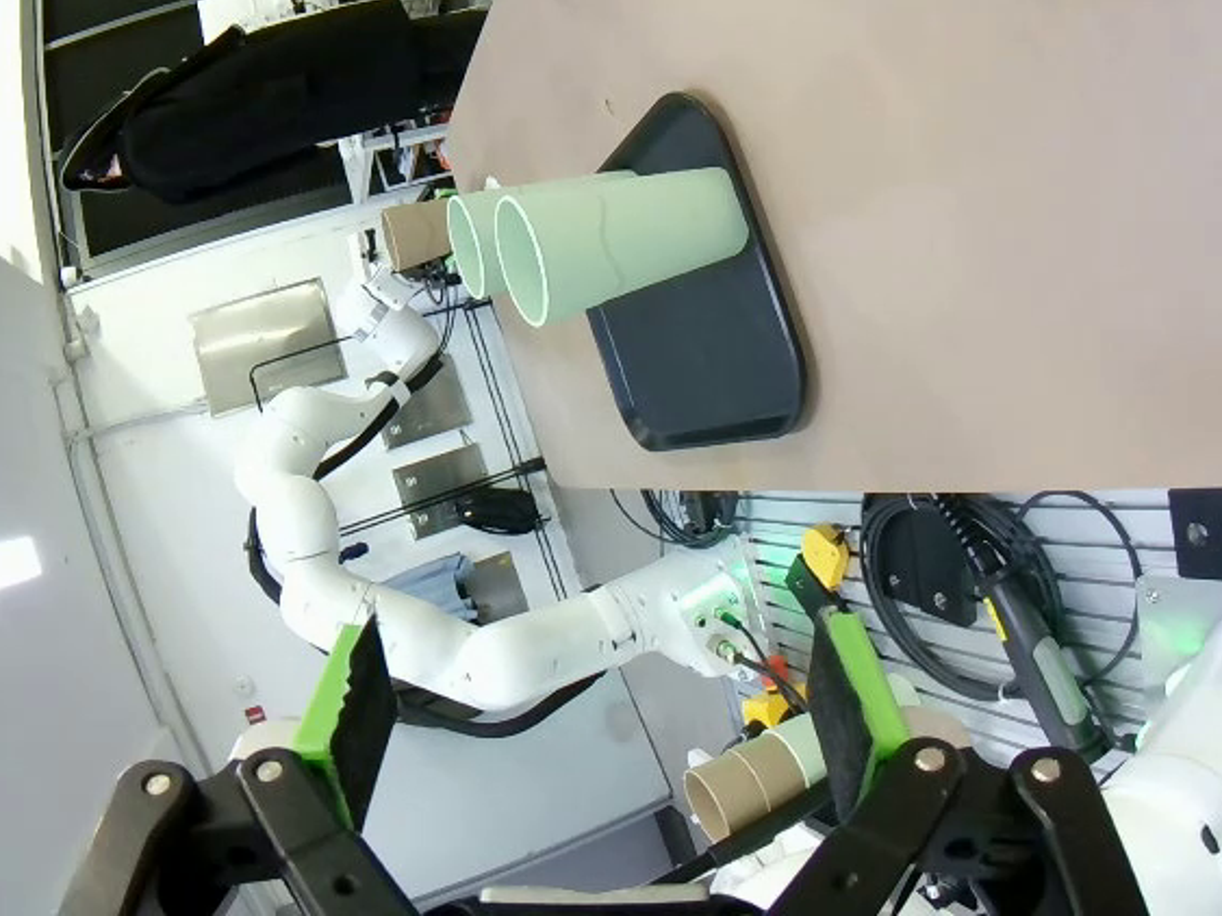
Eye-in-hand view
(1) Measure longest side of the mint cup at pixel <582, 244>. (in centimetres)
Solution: ~16.9 centimetres
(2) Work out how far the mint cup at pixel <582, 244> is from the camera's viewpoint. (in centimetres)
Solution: ~47.2 centimetres
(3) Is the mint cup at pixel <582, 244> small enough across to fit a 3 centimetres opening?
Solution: no
